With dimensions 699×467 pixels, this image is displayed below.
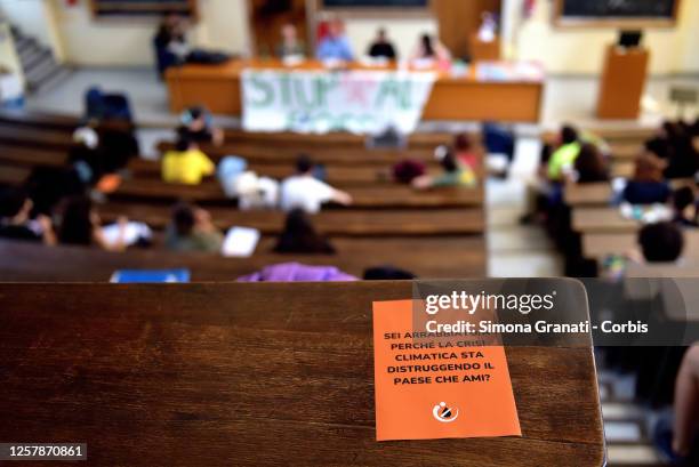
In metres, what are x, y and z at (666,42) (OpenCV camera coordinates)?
(4.38, -2.64, 8.82)

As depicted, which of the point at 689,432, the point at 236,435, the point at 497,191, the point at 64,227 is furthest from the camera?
the point at 497,191

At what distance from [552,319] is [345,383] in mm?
301

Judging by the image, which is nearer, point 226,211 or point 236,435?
point 236,435

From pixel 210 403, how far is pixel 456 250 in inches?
124

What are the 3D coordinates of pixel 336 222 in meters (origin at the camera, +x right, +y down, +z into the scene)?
(-0.09, -0.08, 4.52)

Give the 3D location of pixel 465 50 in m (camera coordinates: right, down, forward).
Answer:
(1.77, -2.79, 9.76)

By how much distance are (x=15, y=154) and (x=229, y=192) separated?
2663mm

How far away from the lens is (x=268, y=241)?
4.26 metres

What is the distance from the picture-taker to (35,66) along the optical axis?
9484mm

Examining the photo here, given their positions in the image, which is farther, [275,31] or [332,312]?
[275,31]

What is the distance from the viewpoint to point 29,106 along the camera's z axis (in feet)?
29.1

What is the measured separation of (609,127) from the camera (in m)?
7.68

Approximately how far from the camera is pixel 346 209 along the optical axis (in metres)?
4.94

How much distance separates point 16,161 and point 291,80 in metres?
3.08

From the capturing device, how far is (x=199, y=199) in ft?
16.6

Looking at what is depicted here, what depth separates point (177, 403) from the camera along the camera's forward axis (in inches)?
33.9

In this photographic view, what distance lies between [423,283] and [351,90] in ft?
22.2

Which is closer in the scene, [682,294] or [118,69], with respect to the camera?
[682,294]

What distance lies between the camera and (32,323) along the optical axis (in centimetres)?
98

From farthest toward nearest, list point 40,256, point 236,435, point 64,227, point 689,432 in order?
point 64,227
point 40,256
point 689,432
point 236,435

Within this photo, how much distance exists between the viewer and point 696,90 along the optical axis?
6.48 metres

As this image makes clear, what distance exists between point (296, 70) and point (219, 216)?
3563mm
